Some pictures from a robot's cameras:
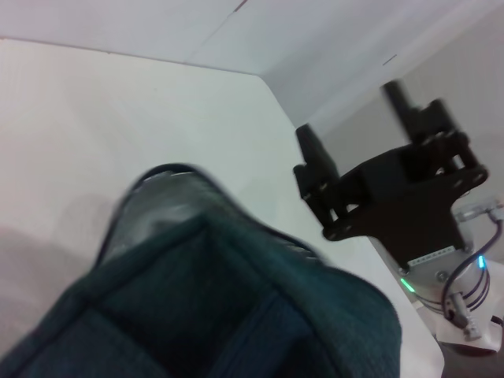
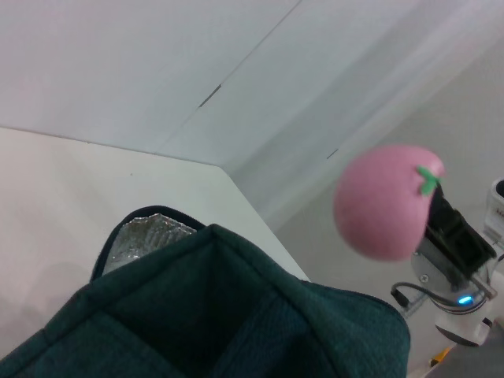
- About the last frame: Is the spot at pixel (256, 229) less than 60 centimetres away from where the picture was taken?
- no
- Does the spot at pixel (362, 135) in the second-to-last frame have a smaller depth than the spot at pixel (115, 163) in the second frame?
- no
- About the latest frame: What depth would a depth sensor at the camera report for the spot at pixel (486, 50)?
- 156.8 centimetres
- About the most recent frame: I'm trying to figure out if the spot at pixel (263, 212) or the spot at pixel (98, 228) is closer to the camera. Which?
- the spot at pixel (98, 228)
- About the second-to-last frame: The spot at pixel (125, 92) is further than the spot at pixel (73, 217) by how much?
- 15.0 centimetres
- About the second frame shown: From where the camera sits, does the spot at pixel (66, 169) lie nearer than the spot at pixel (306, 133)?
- yes
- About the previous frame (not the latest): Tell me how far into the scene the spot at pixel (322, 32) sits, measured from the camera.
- 83.9 centimetres
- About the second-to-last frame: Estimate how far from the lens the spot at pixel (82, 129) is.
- 45.8 centimetres
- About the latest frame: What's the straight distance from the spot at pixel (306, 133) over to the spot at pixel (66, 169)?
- 66.3 centimetres
